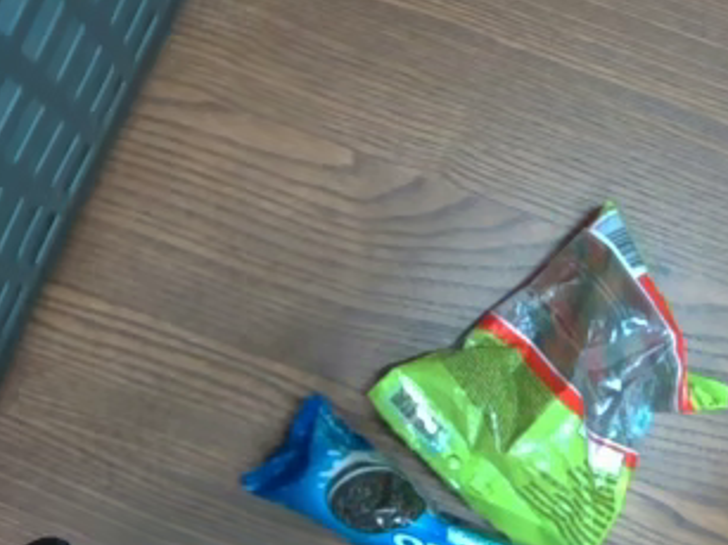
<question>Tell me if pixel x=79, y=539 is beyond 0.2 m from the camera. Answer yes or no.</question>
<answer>yes</answer>
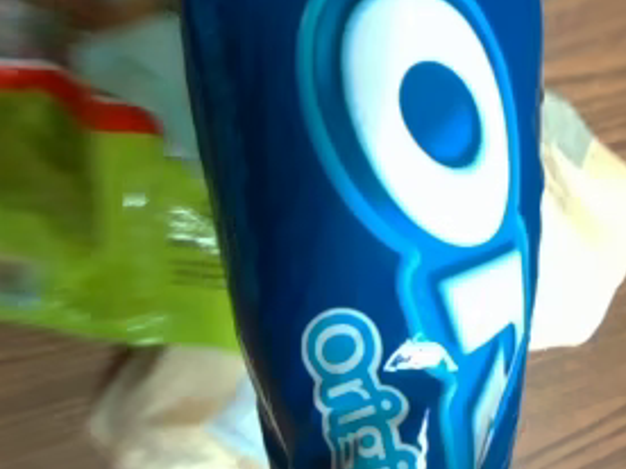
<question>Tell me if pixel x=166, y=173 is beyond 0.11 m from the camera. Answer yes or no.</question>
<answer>yes</answer>
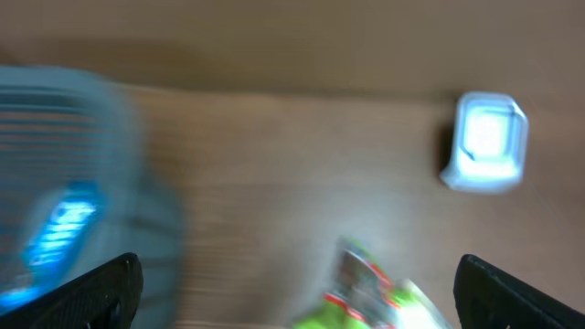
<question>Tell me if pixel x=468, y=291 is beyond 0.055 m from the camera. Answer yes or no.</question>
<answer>yes</answer>
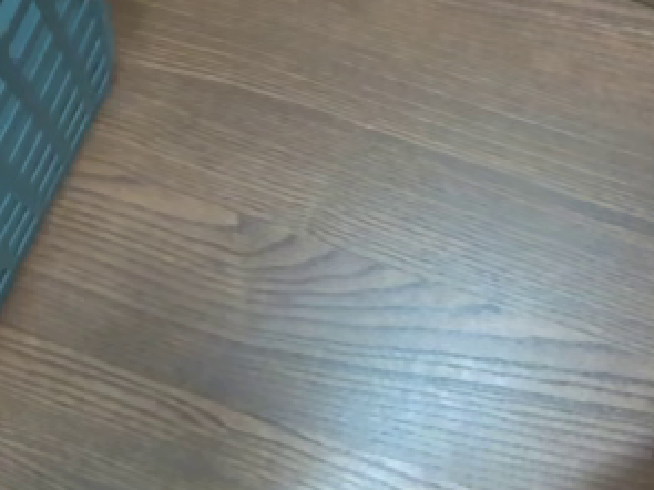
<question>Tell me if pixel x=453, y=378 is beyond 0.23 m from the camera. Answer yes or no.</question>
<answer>yes</answer>
